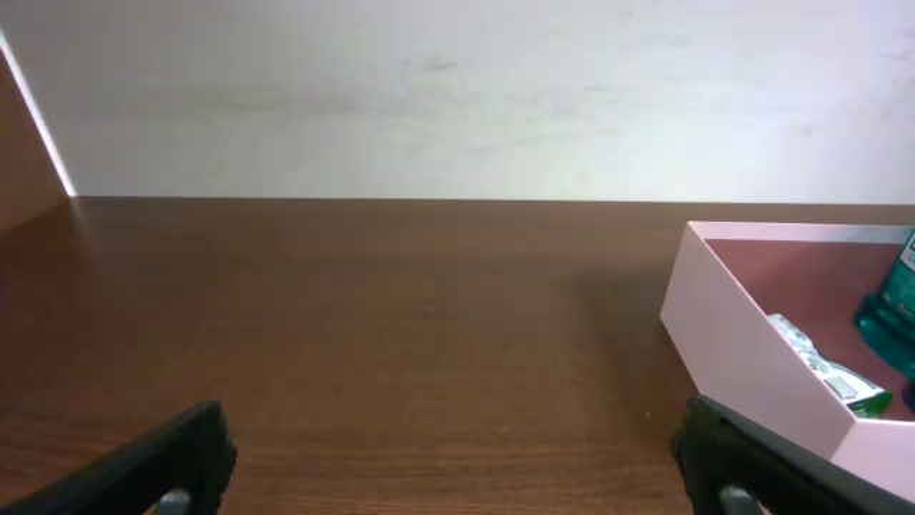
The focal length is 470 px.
the teal mouthwash bottle at pixel <884, 316> fingertip range: 16 in
